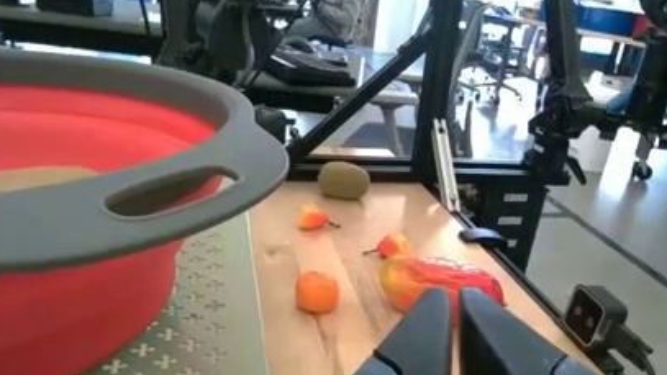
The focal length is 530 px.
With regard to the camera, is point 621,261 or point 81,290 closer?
point 81,290

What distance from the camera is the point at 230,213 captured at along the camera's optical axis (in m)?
0.123

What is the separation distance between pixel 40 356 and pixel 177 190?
6.3 cm

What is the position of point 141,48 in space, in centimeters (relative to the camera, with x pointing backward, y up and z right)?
(-115.6, 28.4, -38.7)

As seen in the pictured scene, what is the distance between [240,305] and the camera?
0.718ft

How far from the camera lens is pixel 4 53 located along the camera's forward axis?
265 mm

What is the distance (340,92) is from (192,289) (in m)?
0.961

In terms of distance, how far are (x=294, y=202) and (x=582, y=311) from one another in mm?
398

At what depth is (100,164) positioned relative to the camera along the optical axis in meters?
0.260

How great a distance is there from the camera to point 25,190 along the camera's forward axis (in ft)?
0.374

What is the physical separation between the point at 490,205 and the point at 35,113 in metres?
0.737

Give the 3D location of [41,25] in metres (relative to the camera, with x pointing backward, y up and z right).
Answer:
(-1.150, 0.322, -0.575)

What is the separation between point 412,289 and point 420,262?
0.028 meters

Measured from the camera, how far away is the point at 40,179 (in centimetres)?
19.8

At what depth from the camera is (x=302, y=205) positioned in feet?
2.370

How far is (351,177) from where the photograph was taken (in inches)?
29.33

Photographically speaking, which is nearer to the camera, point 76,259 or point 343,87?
point 76,259

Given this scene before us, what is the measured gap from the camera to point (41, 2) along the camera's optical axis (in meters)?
1.173

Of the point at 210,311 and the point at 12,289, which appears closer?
the point at 12,289

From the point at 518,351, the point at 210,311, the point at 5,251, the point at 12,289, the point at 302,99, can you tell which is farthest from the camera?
the point at 302,99

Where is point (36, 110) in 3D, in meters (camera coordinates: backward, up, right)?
(-0.266, 0.035, -0.136)

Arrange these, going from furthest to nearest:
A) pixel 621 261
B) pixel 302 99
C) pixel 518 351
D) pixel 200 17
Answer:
pixel 621 261, pixel 302 99, pixel 200 17, pixel 518 351

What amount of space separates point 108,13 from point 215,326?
1.169m
